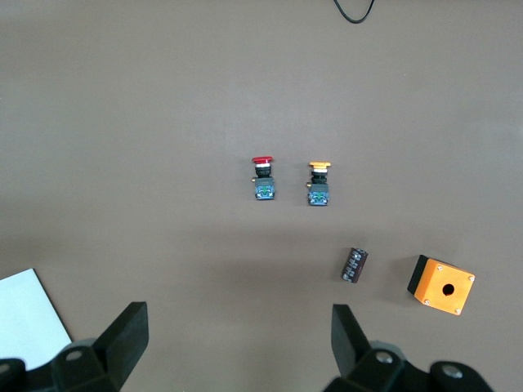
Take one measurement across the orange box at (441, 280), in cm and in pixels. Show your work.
Real size ≈ 8.1 cm
Opposite edges: (432, 306), (448, 263)
Apparent size = √((448 - 432)² + (306 - 263)²) = 46 px
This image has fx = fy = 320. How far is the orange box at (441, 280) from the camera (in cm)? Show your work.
Depth = focal length × real size / apparent size = 320 × 8.1 / 46 = 56.3 cm
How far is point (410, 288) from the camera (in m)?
0.609
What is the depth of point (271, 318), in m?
0.627
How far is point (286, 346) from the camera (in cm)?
63.2
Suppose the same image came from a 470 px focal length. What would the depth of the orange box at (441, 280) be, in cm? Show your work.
Depth = focal length × real size / apparent size = 470 × 8.1 / 46 = 82.8 cm
